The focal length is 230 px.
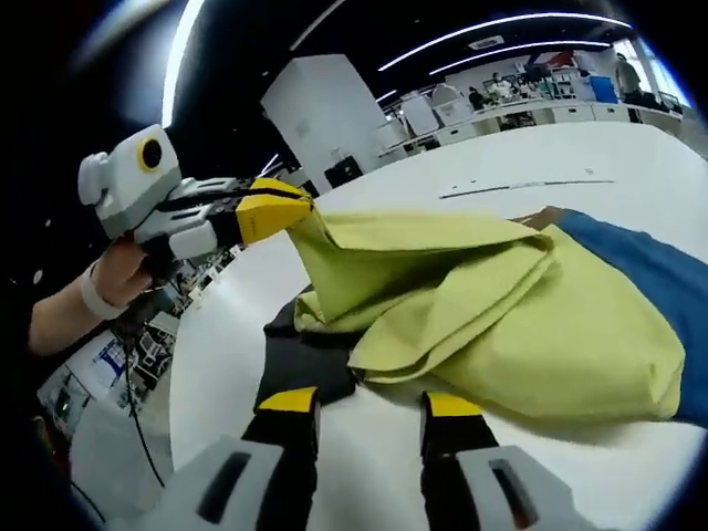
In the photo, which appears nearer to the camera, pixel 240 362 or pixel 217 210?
pixel 217 210

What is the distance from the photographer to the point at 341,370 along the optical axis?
0.165 metres

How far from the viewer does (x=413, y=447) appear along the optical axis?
0.324 ft

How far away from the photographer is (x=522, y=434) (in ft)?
0.241

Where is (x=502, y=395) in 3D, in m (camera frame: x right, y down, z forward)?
(0.065, 0.053, 0.088)

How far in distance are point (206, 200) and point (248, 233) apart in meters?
0.058

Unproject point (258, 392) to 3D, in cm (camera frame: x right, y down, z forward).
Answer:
(-10.3, 10.4, 18.9)

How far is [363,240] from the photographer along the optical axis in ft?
0.518

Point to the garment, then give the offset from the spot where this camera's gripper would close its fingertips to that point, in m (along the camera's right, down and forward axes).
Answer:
(305,349), offset (-0.068, 0.007, 0.081)

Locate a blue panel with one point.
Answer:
(653, 272)

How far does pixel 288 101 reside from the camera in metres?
2.236

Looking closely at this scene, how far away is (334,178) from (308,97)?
3.836 feet

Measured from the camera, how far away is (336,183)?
2546mm

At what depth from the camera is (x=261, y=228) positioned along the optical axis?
0.134m

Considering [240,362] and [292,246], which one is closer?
[240,362]

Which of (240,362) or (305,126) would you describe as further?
(305,126)

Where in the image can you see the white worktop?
(597,166)

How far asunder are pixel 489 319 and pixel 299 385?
0.149 meters

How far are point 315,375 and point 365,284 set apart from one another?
0.270 ft

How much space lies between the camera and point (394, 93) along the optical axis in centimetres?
429.6
